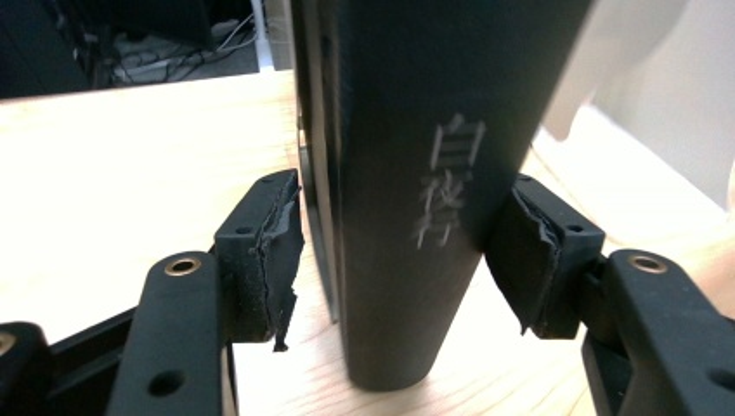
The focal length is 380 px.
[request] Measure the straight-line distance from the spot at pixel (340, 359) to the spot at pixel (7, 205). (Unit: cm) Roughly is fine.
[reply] 22
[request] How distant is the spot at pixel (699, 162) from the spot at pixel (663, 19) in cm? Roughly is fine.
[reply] 10
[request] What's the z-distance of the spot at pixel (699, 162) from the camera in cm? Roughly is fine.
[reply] 25
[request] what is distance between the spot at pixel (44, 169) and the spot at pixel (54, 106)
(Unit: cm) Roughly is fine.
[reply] 8
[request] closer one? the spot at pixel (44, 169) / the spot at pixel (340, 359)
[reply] spot at pixel (340, 359)
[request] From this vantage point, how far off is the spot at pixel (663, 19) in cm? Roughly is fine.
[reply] 25
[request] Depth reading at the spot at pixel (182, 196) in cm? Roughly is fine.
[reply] 23
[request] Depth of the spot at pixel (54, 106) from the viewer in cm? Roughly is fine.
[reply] 29
